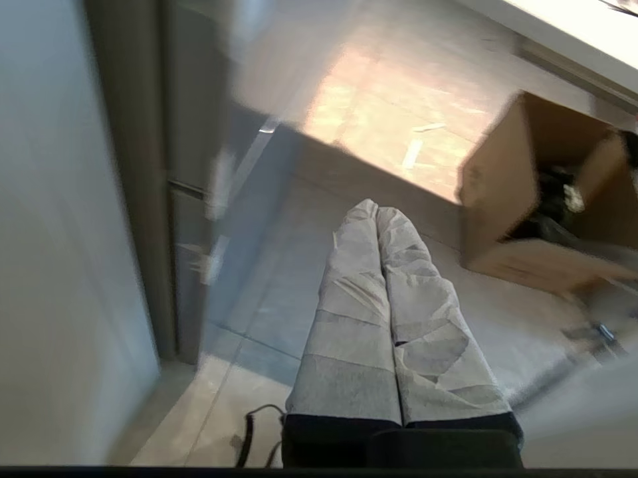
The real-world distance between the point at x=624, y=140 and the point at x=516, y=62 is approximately 43.1 in.
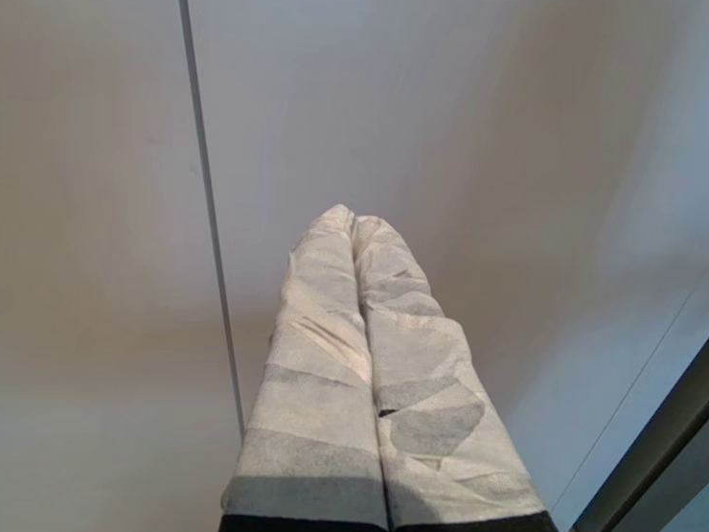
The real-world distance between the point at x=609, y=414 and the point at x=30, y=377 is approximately 28.0 in.
